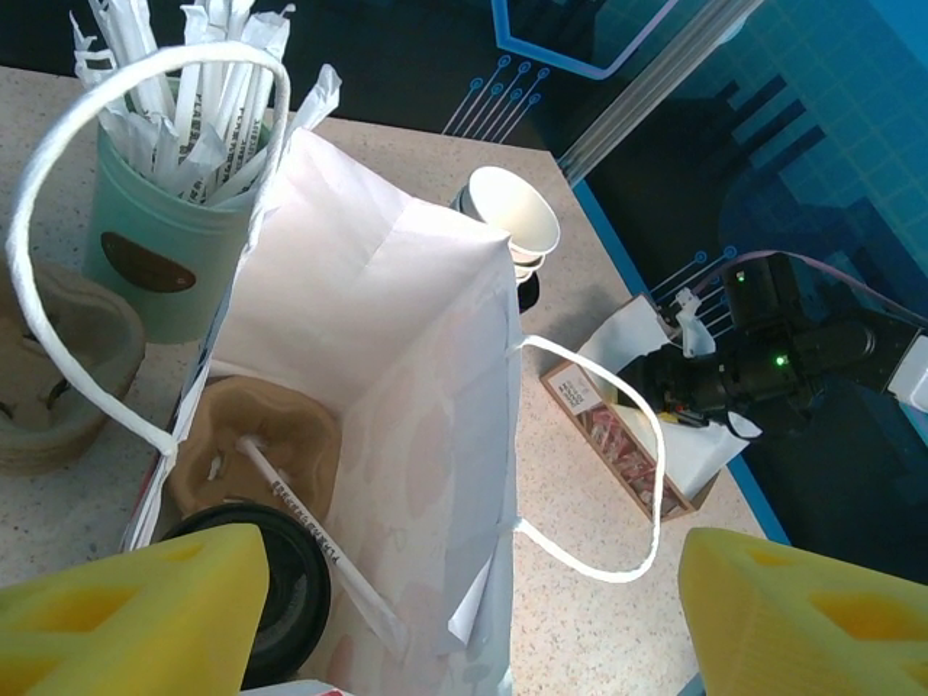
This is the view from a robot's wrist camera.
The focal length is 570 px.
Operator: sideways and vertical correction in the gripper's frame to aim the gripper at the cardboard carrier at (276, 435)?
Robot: left: 0.147 m, then down: 0.177 m
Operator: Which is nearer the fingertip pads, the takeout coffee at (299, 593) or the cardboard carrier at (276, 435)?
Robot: takeout coffee
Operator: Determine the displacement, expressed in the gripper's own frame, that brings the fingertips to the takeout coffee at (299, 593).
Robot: left: 0.082 m, then down: 0.155 m, then forward: 0.117 m
